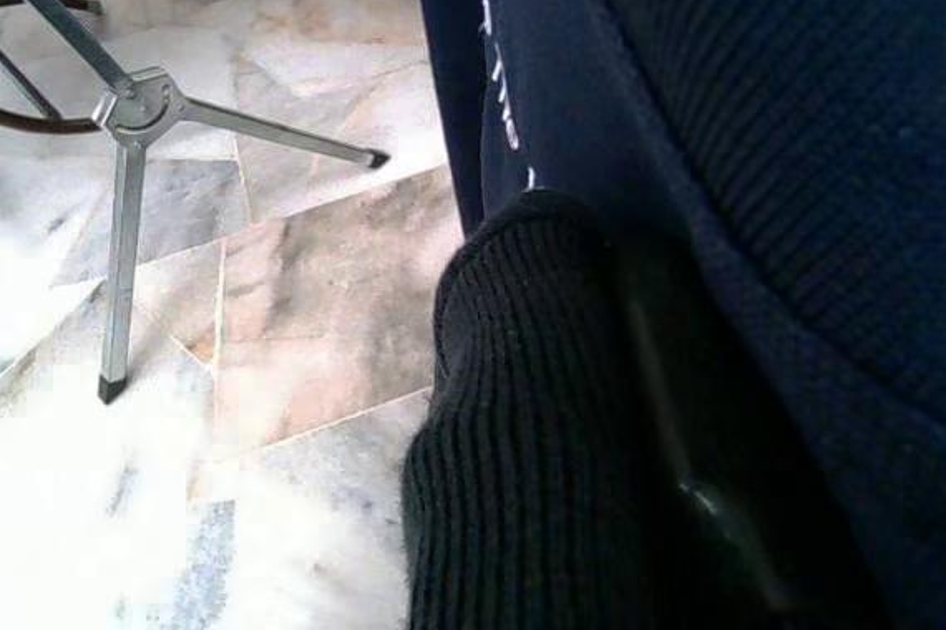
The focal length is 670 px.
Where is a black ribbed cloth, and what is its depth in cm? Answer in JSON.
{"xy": [508, 310], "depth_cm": 6.6}
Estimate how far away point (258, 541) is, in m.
0.70
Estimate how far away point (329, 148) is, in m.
0.88
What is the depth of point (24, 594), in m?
0.70
